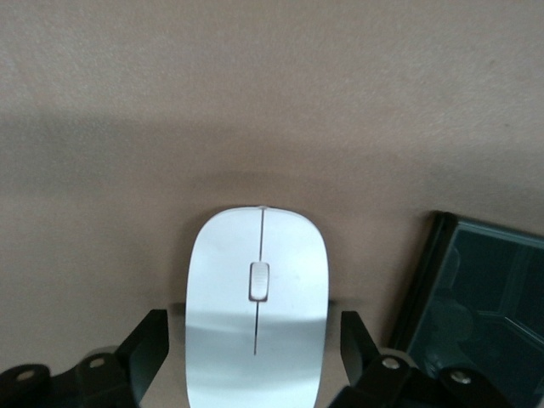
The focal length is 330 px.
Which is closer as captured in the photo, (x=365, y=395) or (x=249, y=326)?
(x=365, y=395)

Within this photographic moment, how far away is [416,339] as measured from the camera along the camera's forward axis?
0.466 ft

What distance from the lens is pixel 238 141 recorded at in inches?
5.21

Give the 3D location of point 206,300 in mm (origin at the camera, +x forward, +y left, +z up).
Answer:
(124, 26, -35)

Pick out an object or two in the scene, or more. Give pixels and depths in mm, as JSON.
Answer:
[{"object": "white mouse", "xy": [256, 297], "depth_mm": 123}]

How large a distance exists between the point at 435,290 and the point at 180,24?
0.479ft

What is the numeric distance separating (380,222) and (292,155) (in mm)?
48

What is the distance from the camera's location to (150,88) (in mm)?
127

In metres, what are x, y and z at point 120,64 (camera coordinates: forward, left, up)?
(0.125, 0.059, 0.055)

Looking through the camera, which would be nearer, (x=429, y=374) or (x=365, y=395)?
(x=365, y=395)

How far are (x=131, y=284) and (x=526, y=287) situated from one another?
0.171m

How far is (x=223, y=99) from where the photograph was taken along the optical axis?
5.05 inches

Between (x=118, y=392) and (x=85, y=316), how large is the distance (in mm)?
78

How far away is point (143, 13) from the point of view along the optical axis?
0.120 metres

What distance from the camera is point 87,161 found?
0.133 metres

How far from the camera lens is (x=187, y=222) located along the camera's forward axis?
0.140 metres

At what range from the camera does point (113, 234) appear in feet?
0.462

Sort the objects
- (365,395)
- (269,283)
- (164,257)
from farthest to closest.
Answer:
(164,257), (269,283), (365,395)
